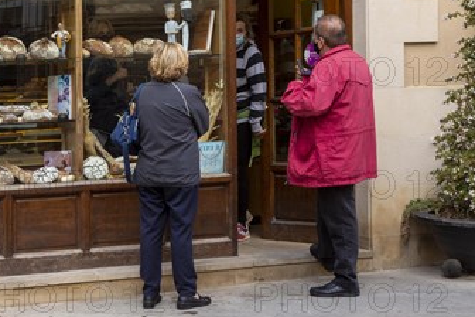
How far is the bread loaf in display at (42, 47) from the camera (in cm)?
793.8
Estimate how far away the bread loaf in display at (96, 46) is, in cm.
807.8
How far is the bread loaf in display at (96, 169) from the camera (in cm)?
795.3
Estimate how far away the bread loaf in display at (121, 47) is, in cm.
812.5
